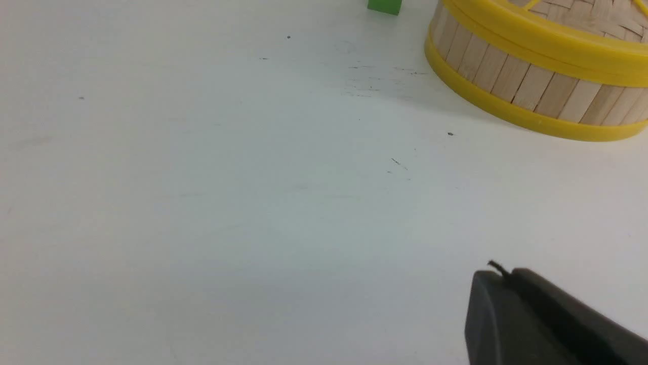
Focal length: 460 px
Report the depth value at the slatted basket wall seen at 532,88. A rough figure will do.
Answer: From the viewpoint of this photo, the slatted basket wall seen at 532,88 is 0.36 meters away.
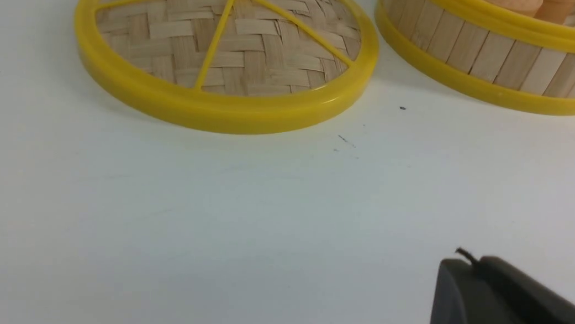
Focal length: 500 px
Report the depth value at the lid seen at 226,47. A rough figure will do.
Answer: From the viewpoint of this photo, the lid seen at 226,47 is 0.33 meters away.
